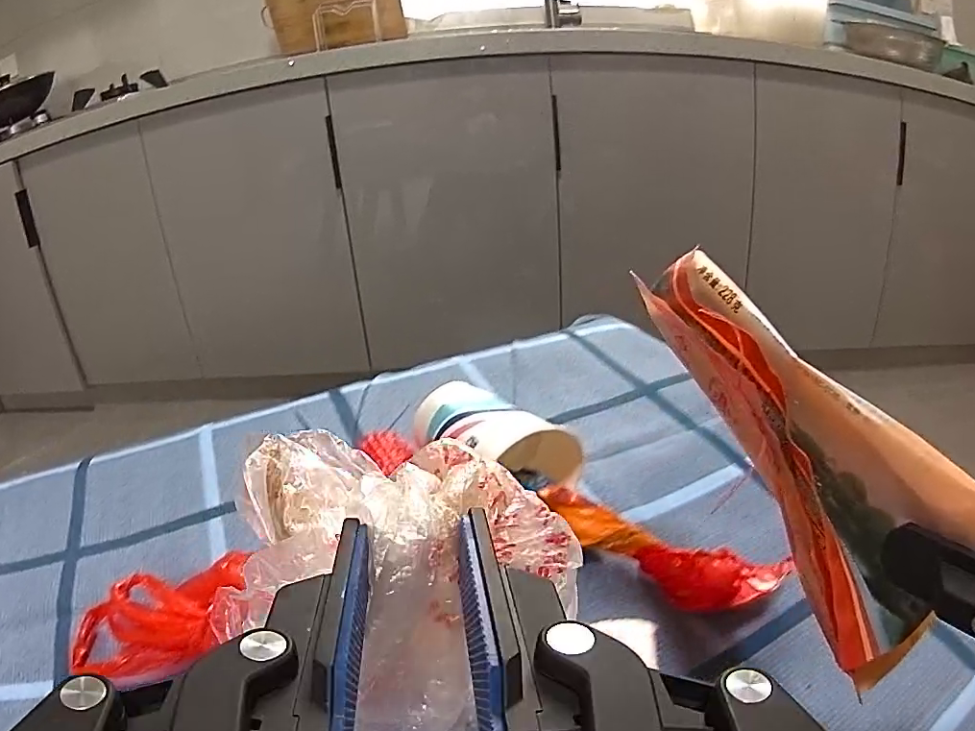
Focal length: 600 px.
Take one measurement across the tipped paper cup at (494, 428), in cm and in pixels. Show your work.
Physical size ≈ 10.0 cm
Opposite edges: (418, 405), (583, 456)
Size in pixels = √((583 − 418)² + (456 − 405)²) = 173 px
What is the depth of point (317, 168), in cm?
111.6
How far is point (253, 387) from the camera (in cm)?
140.9
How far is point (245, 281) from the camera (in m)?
1.262
